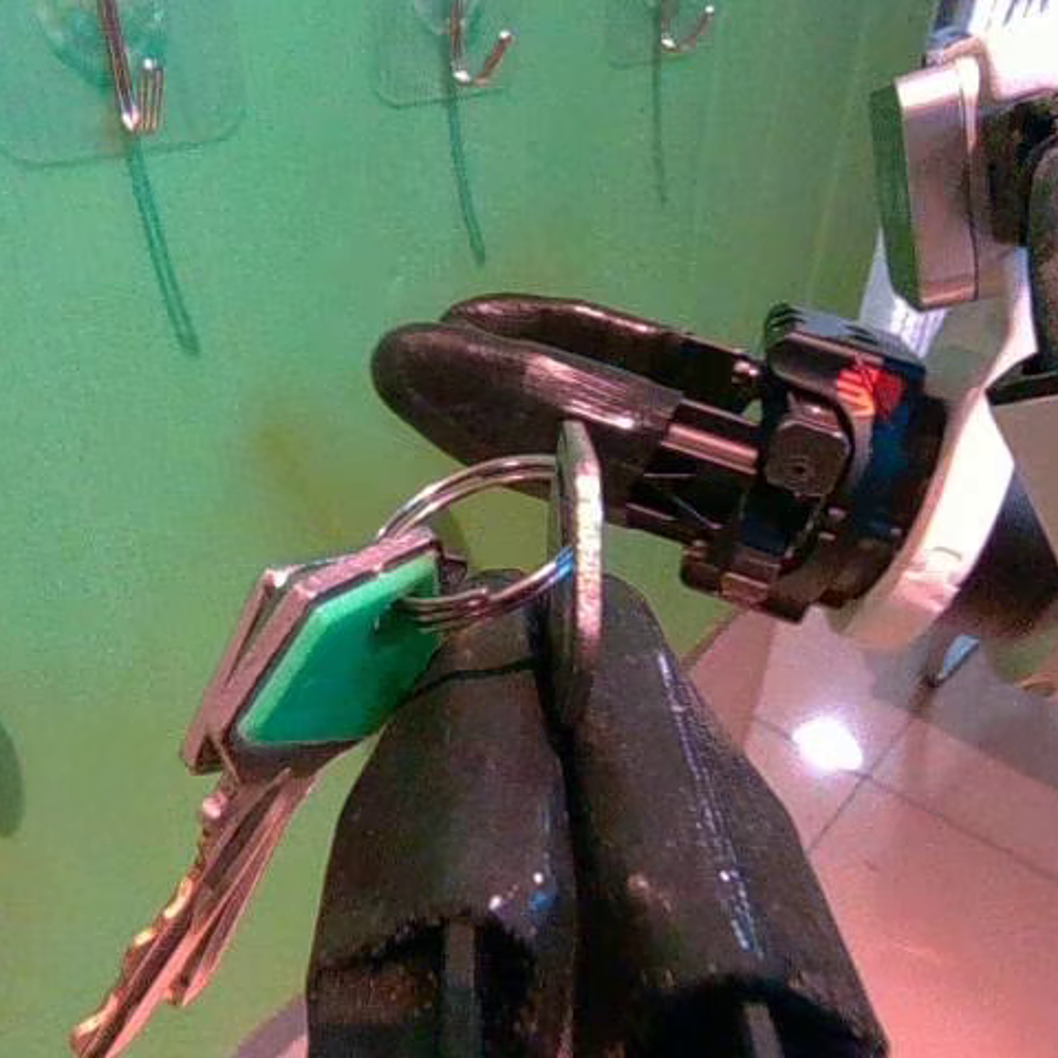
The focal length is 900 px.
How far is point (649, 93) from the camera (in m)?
0.299
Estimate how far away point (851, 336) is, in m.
0.161
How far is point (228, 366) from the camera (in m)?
0.216
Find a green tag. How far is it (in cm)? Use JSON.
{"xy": [353, 660], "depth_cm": 8.1}
